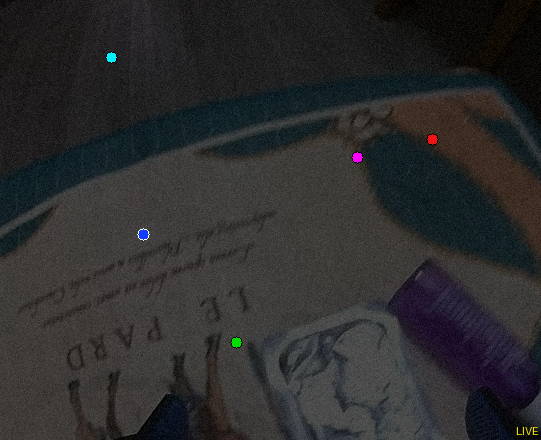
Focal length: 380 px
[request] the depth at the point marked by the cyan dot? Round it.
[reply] 71 cm
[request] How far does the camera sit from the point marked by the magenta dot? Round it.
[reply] 24 cm
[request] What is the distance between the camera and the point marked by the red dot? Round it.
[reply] 24 cm
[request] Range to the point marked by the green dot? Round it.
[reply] 18 cm
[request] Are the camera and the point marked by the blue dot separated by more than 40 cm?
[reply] Nope
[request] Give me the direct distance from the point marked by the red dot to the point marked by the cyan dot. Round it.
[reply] 71 cm
